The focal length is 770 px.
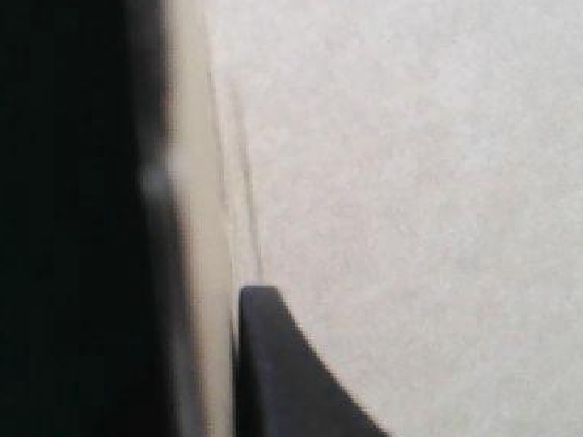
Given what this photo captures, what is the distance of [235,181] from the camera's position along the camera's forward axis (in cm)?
16.6

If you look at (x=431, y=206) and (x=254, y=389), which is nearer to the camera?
(x=254, y=389)

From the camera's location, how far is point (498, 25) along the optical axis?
0.629ft

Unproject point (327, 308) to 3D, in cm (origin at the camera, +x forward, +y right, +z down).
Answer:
(18.8, 0.8, 2.1)

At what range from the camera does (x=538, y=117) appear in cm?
20.7

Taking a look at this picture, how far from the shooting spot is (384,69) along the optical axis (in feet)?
0.59

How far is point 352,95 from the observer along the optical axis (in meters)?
0.18

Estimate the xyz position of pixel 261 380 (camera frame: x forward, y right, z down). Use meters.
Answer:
(0.090, -0.004, 0.018)

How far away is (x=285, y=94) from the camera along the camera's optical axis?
167 millimetres

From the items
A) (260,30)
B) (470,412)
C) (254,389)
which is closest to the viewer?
(254,389)

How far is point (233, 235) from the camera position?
17.0 centimetres

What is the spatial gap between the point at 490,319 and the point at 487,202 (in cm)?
3.3

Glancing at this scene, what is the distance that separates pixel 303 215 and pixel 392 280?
0.03m

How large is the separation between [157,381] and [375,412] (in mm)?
120

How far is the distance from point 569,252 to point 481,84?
61 mm

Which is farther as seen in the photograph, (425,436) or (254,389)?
(425,436)

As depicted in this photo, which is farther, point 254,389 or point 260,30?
point 260,30

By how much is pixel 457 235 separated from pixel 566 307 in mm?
49

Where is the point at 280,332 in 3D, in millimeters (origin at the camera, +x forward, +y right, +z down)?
(102, -2, 15)

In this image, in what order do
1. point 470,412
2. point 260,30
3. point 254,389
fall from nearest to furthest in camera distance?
point 254,389
point 260,30
point 470,412

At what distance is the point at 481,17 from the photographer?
0.618ft

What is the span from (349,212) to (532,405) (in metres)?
0.09

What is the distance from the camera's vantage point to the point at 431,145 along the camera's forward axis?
0.19 metres
